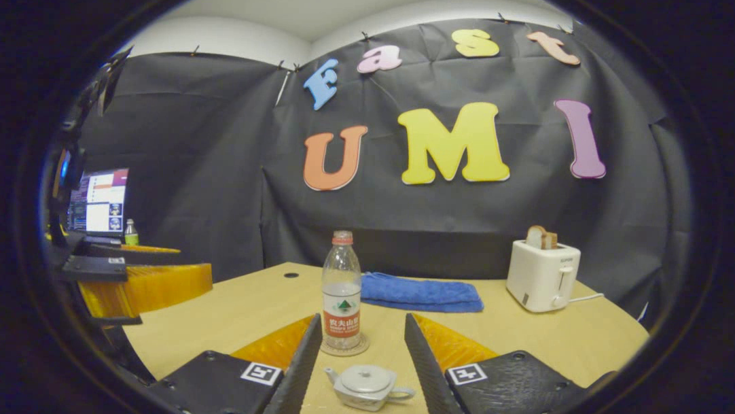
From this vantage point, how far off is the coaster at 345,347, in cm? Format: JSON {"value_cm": 29.7}
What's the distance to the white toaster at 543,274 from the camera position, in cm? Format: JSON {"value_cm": 32.2}
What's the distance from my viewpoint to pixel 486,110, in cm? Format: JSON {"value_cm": 59.2}
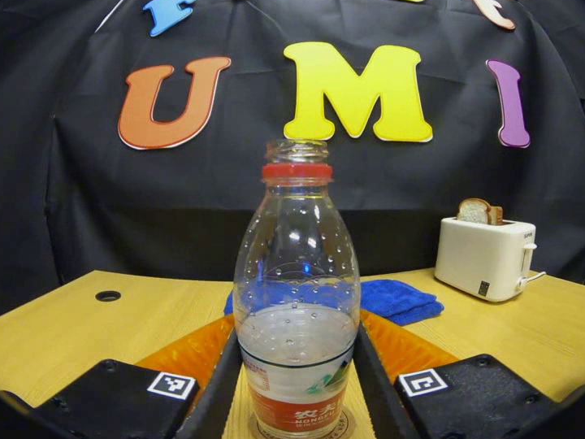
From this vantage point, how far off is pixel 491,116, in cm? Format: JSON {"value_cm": 47.8}
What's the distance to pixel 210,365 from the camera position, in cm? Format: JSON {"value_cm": 8.9}
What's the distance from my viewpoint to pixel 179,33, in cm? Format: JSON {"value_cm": 48.1}
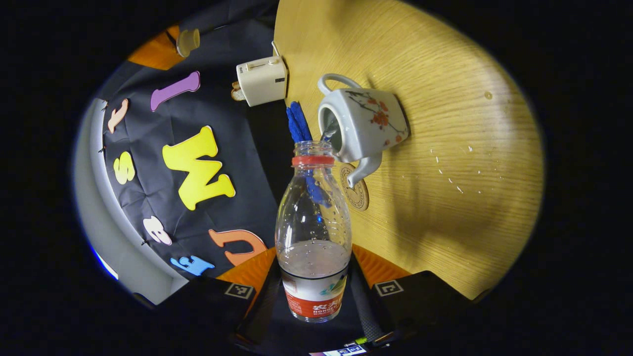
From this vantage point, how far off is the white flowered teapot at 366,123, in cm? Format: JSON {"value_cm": 9.6}
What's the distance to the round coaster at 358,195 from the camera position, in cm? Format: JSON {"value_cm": 25.5}
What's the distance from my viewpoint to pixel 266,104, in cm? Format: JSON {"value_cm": 52.5}
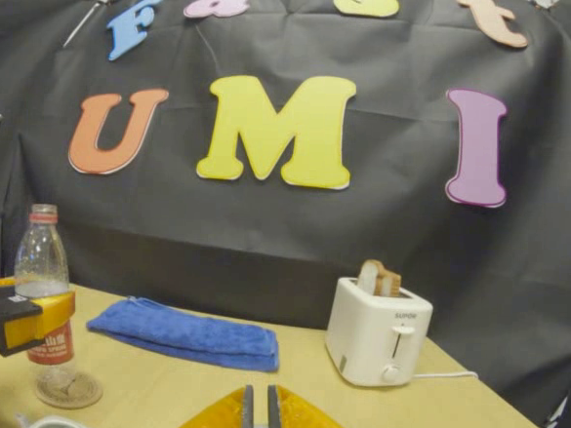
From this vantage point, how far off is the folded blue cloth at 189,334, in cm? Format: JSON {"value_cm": 50.2}
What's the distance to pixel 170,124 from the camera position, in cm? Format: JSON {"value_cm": 76.3}
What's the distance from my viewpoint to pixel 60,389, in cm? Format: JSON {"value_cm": 25.0}
